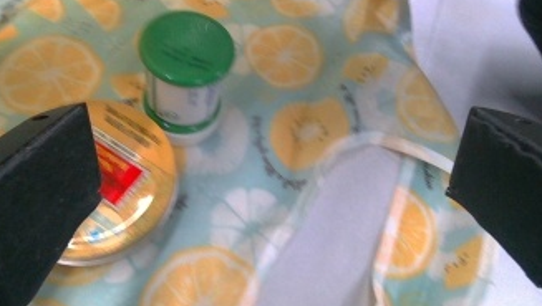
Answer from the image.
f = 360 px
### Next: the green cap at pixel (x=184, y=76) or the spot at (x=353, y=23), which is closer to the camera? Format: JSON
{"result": "green cap at pixel (x=184, y=76)"}

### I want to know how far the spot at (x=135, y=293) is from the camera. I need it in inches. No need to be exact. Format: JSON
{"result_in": 6}

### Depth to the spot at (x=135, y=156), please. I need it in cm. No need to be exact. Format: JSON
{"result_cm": 15}

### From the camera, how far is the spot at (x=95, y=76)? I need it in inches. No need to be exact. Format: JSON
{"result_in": 8}

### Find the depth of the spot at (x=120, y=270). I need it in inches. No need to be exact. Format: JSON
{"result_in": 6}

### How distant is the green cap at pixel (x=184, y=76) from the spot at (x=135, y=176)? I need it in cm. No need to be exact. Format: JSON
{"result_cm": 5}

